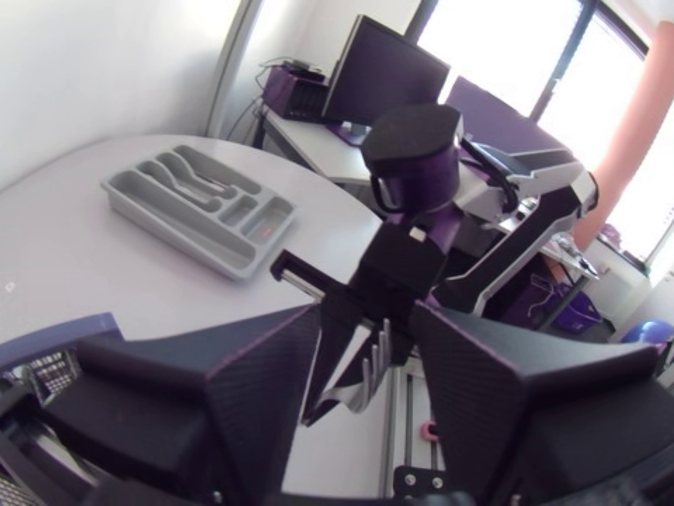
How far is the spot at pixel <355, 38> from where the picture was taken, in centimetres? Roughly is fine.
100
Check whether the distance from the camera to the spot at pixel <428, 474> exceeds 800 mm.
No
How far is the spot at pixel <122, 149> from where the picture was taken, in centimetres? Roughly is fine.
68
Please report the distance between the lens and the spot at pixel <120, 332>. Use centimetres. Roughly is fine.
18
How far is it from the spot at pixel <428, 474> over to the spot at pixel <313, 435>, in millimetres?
156
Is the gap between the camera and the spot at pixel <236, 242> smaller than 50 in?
Yes
